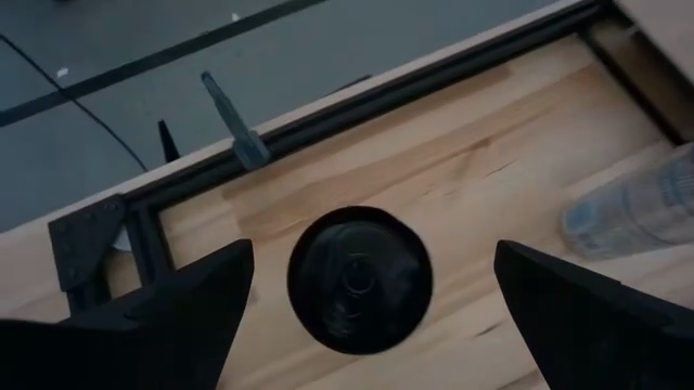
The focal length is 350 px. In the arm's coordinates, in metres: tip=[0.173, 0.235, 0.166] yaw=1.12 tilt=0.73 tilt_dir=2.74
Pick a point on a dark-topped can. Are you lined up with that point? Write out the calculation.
Dark-topped can: pixel (358, 278)
Going straight down, the gripper lands at: (380, 268)
Error right in the picture ≈ -0.008 m
Error up in the picture ≈ -0.004 m
Picture right, in the arm's axes = (cos(yaw), sin(yaw)) = (cos(1.12), sin(1.12)) = (0.436, 0.900)
Picture up, in the arm's axes = (-sin(yaw), cos(yaw)) = (-0.900, 0.436)
Move = error right × picture right + error up × picture up = -0.008 × (0.436, 0.900) + (-0.004) × (-0.900, 0.436) = (0.000, -0.009) m
Goal = tip + move = (0.173, 0.235) + (0.000, -0.009) = (0.173, 0.226) m
Length of the move = √(0.000² + (-0.009)²) = 0.009 m
Lined up (within 0.02 m)? 0.009 < 0.02, so yes
